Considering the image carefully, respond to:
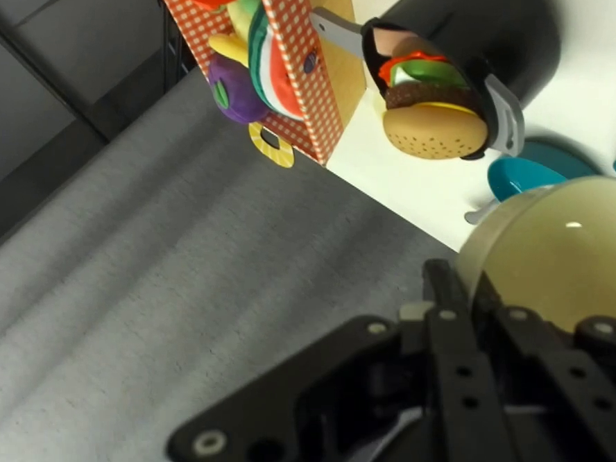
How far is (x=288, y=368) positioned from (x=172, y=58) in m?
2.816

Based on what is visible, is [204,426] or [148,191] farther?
[148,191]

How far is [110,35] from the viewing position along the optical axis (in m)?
2.464

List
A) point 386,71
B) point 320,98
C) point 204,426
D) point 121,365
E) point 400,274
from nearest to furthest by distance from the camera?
point 204,426
point 386,71
point 320,98
point 400,274
point 121,365

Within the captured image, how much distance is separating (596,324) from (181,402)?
1272 millimetres

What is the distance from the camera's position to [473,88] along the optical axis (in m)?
0.280

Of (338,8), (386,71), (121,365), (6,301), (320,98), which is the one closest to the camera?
(386,71)

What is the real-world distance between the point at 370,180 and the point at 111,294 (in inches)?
36.86

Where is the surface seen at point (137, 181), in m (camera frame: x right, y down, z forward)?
(-0.494, -0.145, 1.545)

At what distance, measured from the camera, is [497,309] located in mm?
128

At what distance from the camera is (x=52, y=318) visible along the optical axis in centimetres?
143.1

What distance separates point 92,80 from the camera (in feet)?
8.282

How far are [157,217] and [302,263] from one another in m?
0.450

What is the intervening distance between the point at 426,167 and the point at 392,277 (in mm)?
686

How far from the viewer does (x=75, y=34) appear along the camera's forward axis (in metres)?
2.344

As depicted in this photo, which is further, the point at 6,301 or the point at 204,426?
the point at 6,301

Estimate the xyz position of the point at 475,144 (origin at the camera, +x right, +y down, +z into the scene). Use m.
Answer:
(0.103, -0.053, 0.303)

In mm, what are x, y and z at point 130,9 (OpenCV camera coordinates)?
(-818, -1029, 2449)

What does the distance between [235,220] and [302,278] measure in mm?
259

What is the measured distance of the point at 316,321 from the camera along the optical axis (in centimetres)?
125.8

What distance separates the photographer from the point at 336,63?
0.466m

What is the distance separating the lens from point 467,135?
0.961ft
